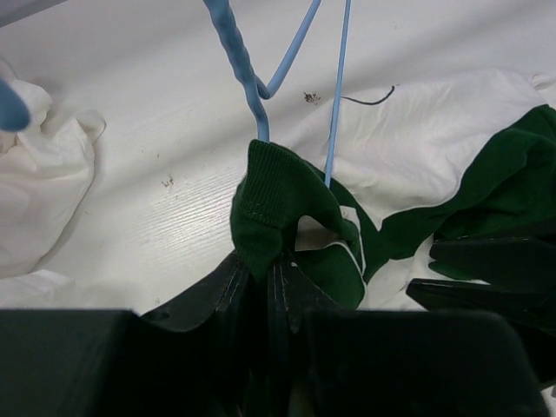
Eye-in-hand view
- Tell me the distance from the camera to pixel (516, 148).
- In camera coordinates, pixel (516, 148) has a depth of 285 mm.
- I'm trying to tell which is farther from the camera, pixel (367, 195) or pixel (491, 287).
- Checking pixel (367, 195) against pixel (491, 287), the farther from the camera turns out to be pixel (367, 195).
- How far from the camera would you say pixel (425, 268) is?
- From the viewpoint of this photo, pixel (425, 268) is 370 mm away.
- How far into the scene is pixel (203, 214), counting from the camera?
- In camera coordinates, pixel (203, 214) has a depth of 395 mm.
- I'm wondering how far pixel (203, 214) is from pixel (367, 195).
- Measured point to point, pixel (367, 195) and pixel (203, 214) are 211 mm apart.
- At what distance from the camera does pixel (222, 163) appear?
- As far as I can tell, pixel (222, 163) is 403 mm from the camera.
- How much is the distance from pixel (516, 148) to pixel (222, 163)?
- Taking depth into account, pixel (516, 148) and pixel (222, 163) are 292 mm apart.
- Compute the norm of the vector from pixel (66, 59) to pixel (491, 287).
- The distance of pixel (66, 59) from pixel (491, 287) is about 516 mm.
